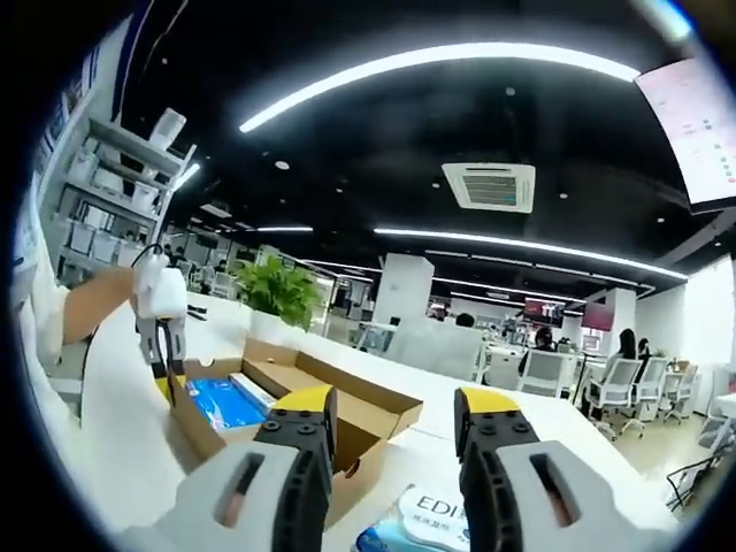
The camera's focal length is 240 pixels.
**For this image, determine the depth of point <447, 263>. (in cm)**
Around 474.4 centimeters

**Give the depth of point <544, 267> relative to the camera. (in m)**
Around 3.841 meters

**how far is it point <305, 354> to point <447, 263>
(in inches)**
Around 176.9 inches

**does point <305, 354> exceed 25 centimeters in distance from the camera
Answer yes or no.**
Yes

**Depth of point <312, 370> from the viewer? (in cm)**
Around 47.5 centimeters

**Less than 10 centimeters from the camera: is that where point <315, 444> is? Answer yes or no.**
Yes

